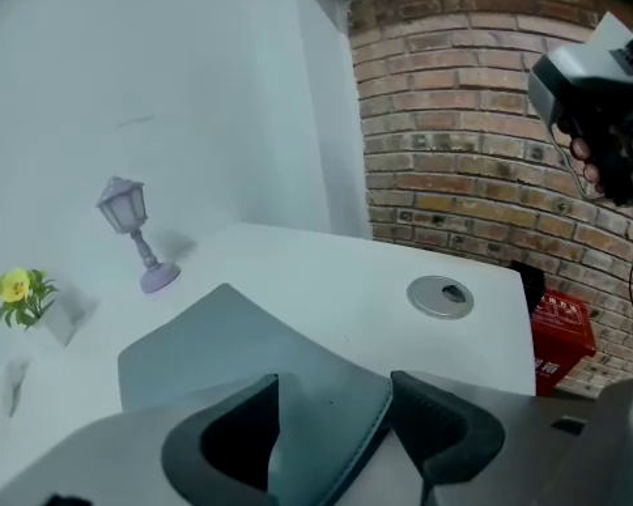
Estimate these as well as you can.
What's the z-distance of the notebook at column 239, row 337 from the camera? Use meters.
0.153
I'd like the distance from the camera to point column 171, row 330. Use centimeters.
17.0
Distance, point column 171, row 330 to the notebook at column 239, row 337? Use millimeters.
86
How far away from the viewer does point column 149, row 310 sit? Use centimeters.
23.1
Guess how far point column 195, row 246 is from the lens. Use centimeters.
41.8
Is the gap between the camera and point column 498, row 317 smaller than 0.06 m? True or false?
False
